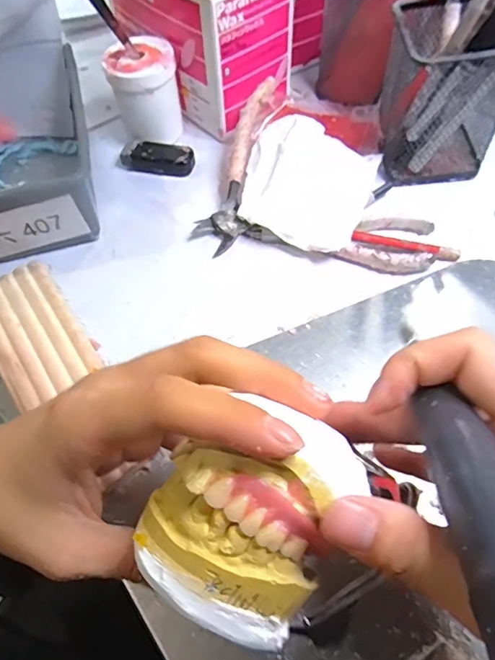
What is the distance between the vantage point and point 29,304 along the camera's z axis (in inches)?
13.48

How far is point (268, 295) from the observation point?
0.340 m

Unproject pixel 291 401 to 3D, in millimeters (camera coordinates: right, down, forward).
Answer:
(16, 26, 167)

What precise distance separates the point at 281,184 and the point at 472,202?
0.150m

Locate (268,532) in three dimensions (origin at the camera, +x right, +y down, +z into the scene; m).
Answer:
(0.007, 0.066, 0.147)

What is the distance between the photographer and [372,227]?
0.364 metres

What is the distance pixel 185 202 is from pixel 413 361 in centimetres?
28.3

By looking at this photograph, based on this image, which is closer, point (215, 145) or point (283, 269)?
point (283, 269)

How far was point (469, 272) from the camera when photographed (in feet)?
1.125

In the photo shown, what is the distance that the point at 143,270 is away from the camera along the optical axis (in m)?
0.363

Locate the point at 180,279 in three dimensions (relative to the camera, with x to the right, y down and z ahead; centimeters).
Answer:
(-4.9, -3.5, 35.3)

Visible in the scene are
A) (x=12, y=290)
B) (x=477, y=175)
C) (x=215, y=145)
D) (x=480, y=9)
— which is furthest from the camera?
(x=215, y=145)

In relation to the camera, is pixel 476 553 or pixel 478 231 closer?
pixel 476 553

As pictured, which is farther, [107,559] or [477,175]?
[477,175]

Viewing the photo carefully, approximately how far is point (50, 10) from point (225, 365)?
0.374 m

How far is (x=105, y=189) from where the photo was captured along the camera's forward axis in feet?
1.363

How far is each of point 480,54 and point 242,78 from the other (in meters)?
0.176

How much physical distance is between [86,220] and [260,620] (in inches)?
11.82

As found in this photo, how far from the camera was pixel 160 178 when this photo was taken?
1.363 ft

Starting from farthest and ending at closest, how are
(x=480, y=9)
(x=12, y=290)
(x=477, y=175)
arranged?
(x=477, y=175), (x=12, y=290), (x=480, y=9)

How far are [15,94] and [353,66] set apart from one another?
28.8cm

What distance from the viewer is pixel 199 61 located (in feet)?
1.311

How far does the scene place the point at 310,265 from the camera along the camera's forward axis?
0.354 metres
